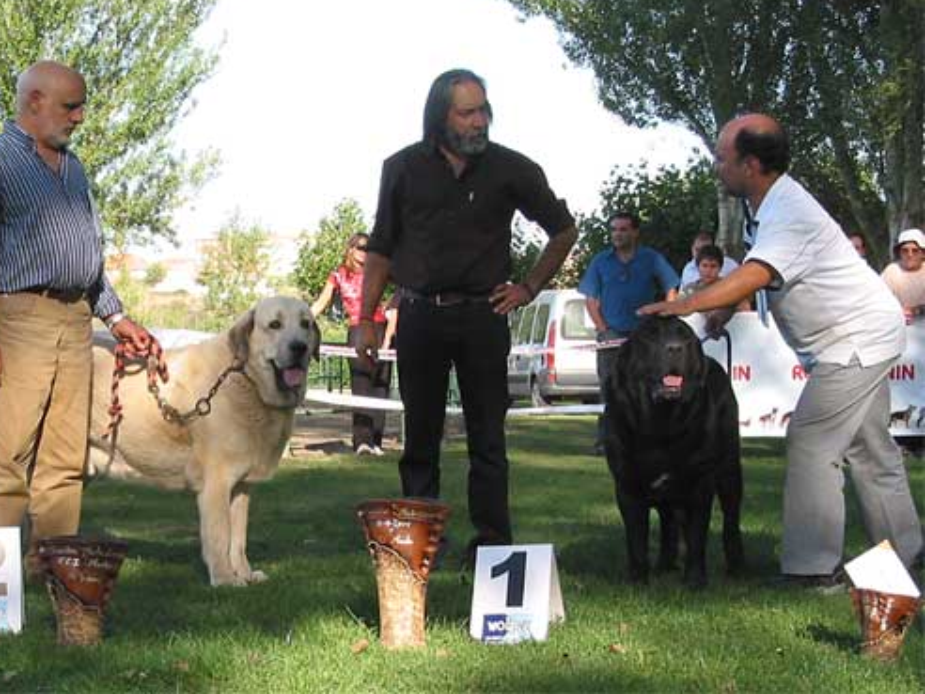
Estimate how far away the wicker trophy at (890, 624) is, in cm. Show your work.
Edge pixels: (885, 593), (885, 659)
Real span ≈ 21.0 cm
Apparent span = 659 − 593 = 66 px
Focal length ≈ 1310 px
Depth = focal length × real span / apparent span = 1310 × 21.0 / 66 = 416.8 cm
